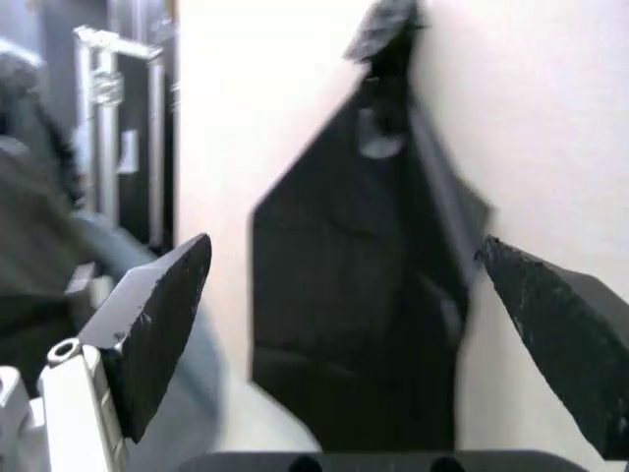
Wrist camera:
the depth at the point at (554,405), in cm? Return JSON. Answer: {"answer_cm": 21.6}
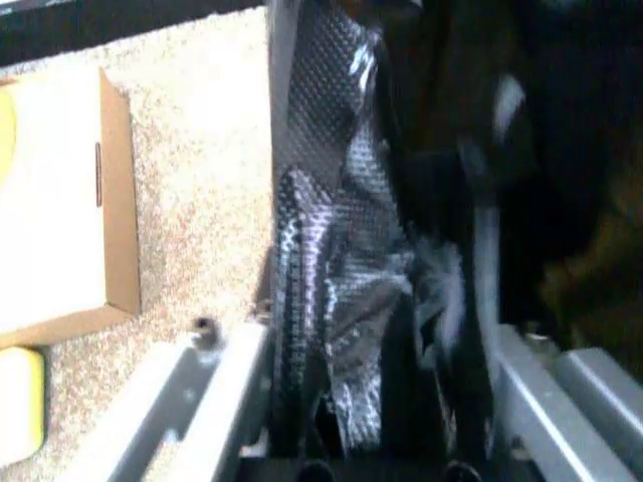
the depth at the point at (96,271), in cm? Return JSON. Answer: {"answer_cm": 25.3}
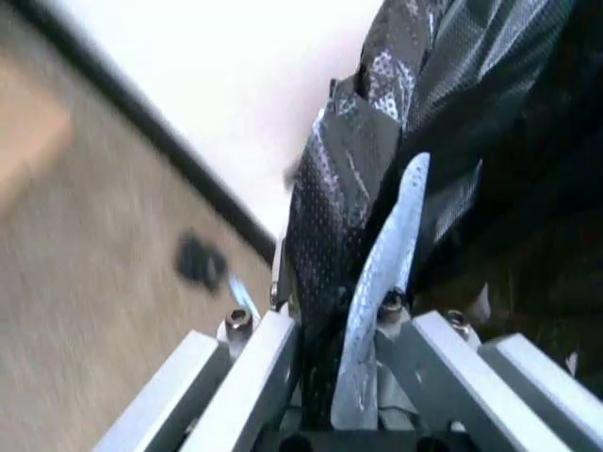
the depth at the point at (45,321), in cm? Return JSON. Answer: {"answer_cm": 33.7}
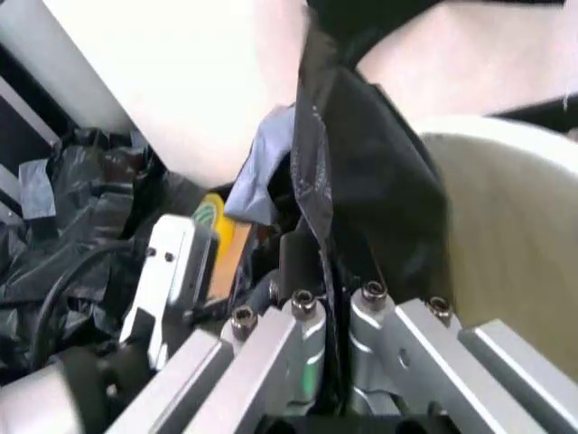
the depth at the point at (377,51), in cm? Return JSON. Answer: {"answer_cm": 44.5}
